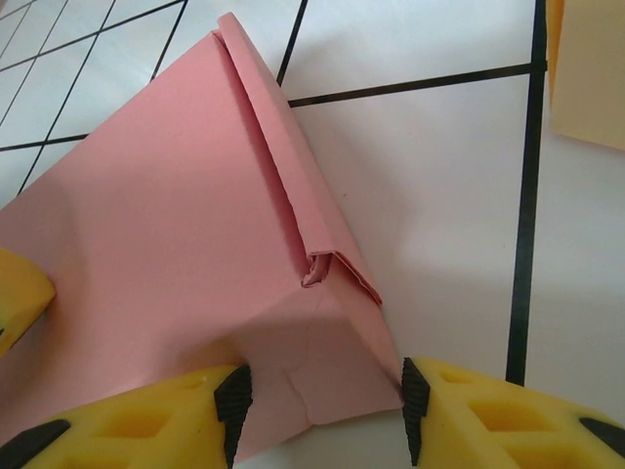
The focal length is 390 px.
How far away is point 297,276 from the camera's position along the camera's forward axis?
0.273 ft

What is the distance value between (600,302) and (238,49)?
0.12m

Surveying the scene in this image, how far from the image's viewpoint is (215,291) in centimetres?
9.1

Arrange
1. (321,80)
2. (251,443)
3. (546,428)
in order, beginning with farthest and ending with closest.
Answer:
(321,80), (251,443), (546,428)

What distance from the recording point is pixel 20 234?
0.468 feet

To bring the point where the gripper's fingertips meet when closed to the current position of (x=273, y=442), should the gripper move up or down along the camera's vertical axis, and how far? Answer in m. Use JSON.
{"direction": "down", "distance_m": 0.022}

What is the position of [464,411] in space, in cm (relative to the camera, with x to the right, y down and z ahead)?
(2.6, 2.9, 6.4)

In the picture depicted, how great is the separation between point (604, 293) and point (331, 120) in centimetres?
10.1

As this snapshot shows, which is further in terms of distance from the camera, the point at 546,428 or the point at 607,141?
the point at 607,141

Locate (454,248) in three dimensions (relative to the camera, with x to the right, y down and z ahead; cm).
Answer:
(4.0, 0.3, 10.7)

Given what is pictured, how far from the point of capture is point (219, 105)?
0.11 meters

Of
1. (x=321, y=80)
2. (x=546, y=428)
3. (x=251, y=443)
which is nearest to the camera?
(x=546, y=428)

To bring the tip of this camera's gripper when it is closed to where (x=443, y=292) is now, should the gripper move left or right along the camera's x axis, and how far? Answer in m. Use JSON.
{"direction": "right", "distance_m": 0.034}

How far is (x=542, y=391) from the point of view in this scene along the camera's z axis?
0.09 meters

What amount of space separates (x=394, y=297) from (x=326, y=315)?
0.106ft

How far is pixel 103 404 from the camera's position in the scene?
0.07 m

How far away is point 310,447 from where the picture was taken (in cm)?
10.6

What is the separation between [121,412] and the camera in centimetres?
6.9

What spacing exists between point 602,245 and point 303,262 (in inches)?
2.79

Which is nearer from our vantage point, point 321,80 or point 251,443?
point 251,443

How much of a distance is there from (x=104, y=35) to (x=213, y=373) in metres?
0.31

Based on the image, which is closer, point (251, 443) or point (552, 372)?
point (552, 372)

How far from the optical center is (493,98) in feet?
0.39

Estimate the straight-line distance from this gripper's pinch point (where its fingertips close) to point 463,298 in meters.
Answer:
0.04

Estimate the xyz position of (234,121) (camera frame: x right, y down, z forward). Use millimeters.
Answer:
(-22, -33, 108)

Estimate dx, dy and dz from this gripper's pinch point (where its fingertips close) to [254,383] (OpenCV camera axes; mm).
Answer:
(-16, 1, 1)

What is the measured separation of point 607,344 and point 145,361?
10.6 cm
